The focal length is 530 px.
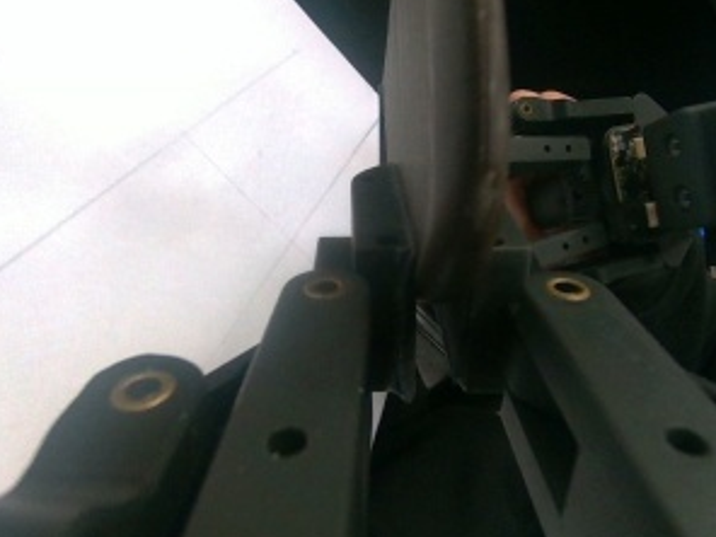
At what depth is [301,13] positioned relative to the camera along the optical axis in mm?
487

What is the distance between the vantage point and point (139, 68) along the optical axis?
0.315m

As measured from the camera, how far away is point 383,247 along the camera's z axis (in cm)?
8.7

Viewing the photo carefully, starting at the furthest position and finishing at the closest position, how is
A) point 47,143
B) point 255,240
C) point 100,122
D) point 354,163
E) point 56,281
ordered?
point 354,163
point 255,240
point 100,122
point 47,143
point 56,281

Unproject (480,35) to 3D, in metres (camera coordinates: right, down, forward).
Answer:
(0.015, -0.029, 0.063)

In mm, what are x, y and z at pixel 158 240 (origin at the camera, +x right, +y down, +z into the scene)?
(-101, -14, 273)

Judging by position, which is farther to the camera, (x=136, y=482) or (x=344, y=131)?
(x=344, y=131)

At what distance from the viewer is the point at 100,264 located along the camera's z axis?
246 millimetres

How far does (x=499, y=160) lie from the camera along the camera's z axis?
6.8 cm

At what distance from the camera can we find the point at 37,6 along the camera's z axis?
0.934 feet

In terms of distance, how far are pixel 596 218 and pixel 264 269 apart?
187 millimetres

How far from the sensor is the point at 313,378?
6.4 cm

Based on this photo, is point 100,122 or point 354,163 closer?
point 100,122

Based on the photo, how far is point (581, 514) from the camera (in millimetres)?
62

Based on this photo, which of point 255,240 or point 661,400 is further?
point 255,240

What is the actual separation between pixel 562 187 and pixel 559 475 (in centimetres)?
17.4

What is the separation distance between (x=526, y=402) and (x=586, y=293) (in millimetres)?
19

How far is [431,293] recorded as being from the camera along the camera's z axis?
8.6 cm

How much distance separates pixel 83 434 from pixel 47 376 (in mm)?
181

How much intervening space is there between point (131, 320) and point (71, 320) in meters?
0.025

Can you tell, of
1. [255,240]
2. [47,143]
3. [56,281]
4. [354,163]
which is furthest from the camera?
[354,163]

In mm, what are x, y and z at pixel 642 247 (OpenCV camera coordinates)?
(116, -8, 207)

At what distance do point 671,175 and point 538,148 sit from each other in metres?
0.051
